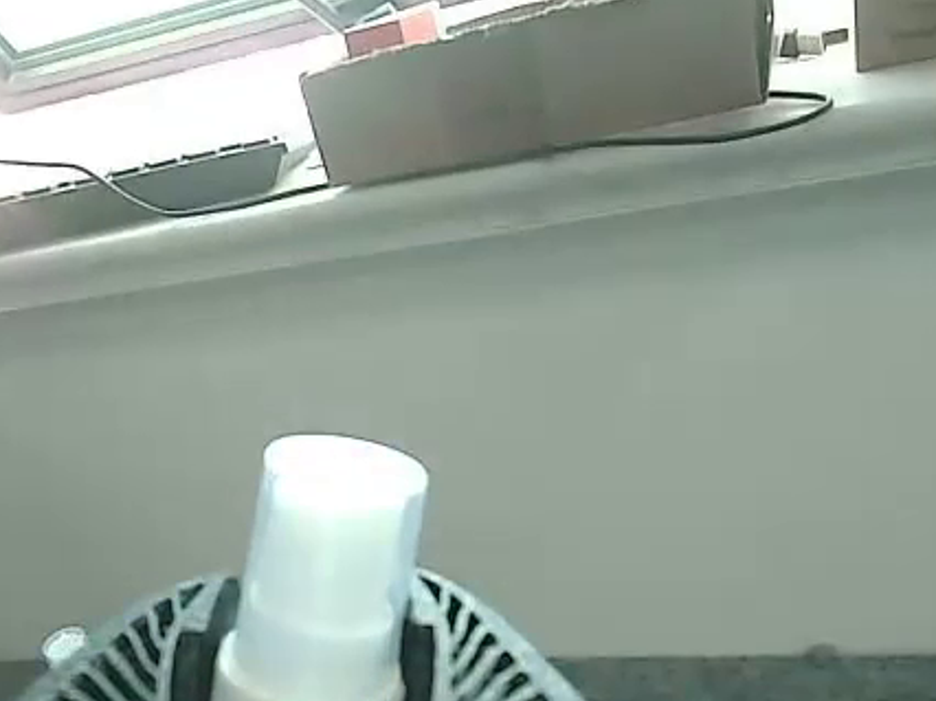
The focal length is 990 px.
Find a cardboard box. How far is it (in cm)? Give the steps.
Location: (658, 47)
Endpoints: (312, 122), (773, 17)
Size in pixels = sqrt((773 - 312)**2 + (122 - 17)**2) = 473 px
Actual size ~ 18.0 cm
Depth = focal length * actual size / size in pixels = 990 * 18.0 / 473 = 37.7 cm
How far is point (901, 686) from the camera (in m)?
0.45
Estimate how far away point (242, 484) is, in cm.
54.6
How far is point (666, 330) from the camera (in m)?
0.44
